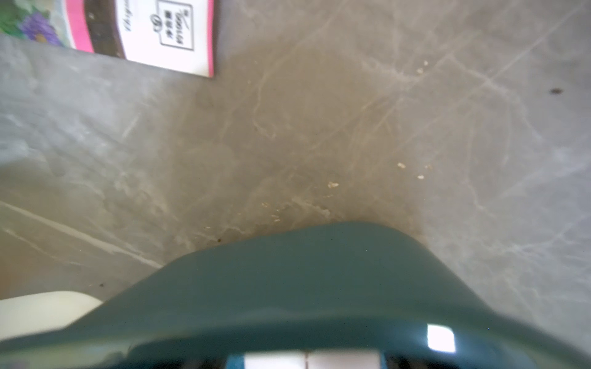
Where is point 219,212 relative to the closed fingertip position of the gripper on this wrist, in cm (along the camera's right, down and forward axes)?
(-3.9, -3.8, 0.5)

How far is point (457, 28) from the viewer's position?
72 millimetres

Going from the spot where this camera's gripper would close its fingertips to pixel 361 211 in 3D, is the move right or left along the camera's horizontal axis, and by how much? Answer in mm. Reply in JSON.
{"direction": "right", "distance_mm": 27}

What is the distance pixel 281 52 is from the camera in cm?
8.3

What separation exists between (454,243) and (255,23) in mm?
117

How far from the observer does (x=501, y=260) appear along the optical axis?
8.6 cm

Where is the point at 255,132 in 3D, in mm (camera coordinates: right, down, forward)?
(-19, -22, 91)

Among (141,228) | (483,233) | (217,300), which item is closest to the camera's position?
(217,300)

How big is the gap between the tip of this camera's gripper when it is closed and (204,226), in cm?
5.7

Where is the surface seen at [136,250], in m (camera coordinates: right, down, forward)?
(-0.087, 0.033, 0.111)

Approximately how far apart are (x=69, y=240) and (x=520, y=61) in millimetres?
223

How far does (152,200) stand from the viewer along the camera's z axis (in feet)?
0.341

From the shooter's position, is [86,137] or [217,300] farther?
[86,137]

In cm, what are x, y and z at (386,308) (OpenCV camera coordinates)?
(2.3, 3.0, 5.4)

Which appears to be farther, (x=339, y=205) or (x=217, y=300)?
(x=339, y=205)

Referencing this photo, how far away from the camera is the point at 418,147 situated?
0.268 ft

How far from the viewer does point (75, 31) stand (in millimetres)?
88

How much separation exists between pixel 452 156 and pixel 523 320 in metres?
0.072

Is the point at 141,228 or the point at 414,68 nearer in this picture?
the point at 414,68

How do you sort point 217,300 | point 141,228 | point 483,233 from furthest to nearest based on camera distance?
point 141,228 > point 483,233 > point 217,300

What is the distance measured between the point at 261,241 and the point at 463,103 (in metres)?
0.095

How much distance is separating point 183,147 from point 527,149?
140 mm

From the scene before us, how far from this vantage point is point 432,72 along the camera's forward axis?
0.076 m

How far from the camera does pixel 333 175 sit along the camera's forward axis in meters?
0.090

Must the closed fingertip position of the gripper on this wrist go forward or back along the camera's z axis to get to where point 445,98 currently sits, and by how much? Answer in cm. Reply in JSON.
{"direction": "back", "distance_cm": 1.8}

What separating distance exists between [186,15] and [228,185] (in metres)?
0.066

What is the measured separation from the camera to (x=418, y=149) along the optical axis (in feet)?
0.268
